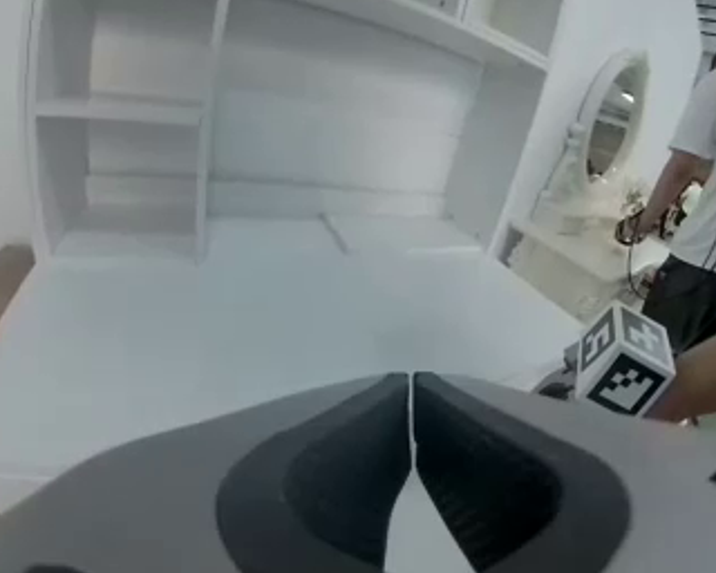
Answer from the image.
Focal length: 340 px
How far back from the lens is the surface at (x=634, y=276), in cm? 102 cm
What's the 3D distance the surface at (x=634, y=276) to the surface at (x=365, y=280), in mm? 1077 mm
